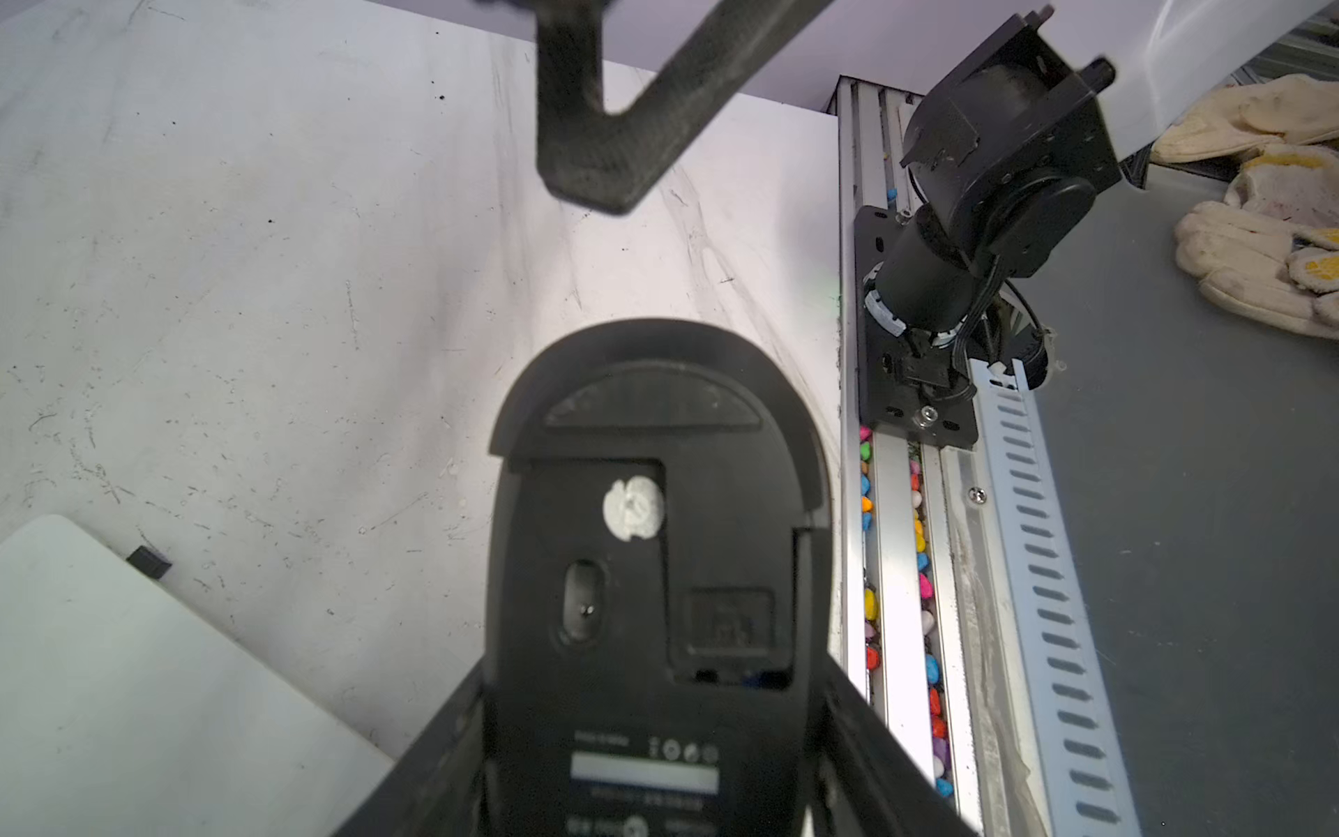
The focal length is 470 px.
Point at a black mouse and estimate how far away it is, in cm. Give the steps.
Pixel: (653, 507)
Edges: (489, 574), (830, 583)
Apparent span = √((830 - 489)² + (583 - 574)²) = 341 px
Actual span ≈ 5.6 cm
Depth = focal length × actual span / apparent span = 470 × 5.6 / 341 = 7.7 cm
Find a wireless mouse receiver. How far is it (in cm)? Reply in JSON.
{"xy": [148, 563], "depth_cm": 20.5}
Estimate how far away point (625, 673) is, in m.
0.074
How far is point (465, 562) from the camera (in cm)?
22.2
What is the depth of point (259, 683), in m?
0.181
